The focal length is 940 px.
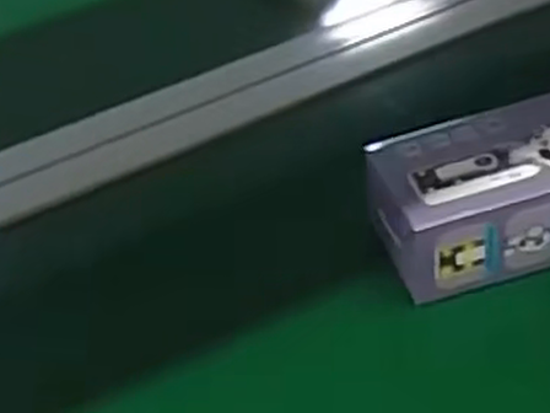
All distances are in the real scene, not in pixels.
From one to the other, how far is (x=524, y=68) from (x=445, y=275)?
113.8 centimetres

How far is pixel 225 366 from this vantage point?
54.0 cm

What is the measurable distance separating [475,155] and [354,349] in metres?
0.14

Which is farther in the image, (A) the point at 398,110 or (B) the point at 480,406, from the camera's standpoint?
(A) the point at 398,110

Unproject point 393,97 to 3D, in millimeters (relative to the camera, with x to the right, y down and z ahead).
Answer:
(192, -176, 1516)

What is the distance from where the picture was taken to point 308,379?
54.2 centimetres

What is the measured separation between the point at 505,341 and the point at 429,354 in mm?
46

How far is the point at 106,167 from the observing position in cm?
74.7

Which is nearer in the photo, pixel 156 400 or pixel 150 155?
pixel 156 400

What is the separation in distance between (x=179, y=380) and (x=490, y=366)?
180 millimetres

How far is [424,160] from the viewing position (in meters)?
0.55

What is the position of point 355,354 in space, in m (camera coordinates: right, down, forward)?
(0.047, 0.086, 0.554)

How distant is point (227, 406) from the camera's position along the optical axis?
20.62 inches

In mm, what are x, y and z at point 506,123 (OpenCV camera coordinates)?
(141, -50, 569)

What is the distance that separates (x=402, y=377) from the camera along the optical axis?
549 mm

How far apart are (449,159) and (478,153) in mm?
17

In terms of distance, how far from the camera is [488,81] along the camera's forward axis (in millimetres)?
1578

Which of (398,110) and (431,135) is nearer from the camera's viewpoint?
(431,135)

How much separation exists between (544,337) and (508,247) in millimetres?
59

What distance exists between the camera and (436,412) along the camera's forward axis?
541 millimetres

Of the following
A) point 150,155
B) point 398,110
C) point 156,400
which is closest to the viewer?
point 156,400

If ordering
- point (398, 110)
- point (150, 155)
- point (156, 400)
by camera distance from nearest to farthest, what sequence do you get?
point (156, 400) → point (150, 155) → point (398, 110)

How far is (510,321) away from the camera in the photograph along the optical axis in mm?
563
